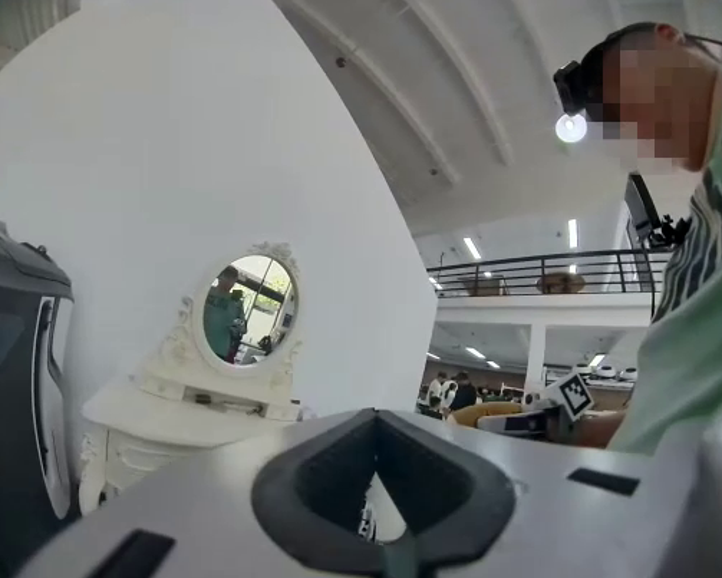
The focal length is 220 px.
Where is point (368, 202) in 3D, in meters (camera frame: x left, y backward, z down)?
(-0.052, -1.665, -0.683)

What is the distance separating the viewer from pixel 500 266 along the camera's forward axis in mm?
3992

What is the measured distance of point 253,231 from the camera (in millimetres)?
1055

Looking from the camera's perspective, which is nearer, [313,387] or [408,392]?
[313,387]

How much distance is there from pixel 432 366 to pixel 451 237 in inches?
144.92

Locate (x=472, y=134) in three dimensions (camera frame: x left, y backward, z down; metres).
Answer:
(-2.521, -4.112, -3.647)

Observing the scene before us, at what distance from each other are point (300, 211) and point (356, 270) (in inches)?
21.33

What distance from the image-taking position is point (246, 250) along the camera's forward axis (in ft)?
3.367

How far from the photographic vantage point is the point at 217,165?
0.934m

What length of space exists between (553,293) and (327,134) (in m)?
4.118

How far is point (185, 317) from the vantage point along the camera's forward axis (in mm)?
815

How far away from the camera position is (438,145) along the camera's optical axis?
4.611m

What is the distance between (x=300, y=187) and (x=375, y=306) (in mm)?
969

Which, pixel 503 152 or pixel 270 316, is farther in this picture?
pixel 503 152

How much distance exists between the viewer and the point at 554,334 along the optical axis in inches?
110.54

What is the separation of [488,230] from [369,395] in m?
5.199

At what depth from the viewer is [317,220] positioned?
1.328 metres

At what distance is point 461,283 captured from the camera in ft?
14.214

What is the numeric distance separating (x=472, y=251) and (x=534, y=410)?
585.8cm

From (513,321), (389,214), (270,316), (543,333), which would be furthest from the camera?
(513,321)

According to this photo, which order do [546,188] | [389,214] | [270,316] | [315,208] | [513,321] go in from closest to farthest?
[270,316]
[315,208]
[389,214]
[513,321]
[546,188]

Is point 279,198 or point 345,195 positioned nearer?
point 279,198

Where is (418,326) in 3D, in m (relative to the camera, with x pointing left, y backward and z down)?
(-0.559, -2.043, 0.363)
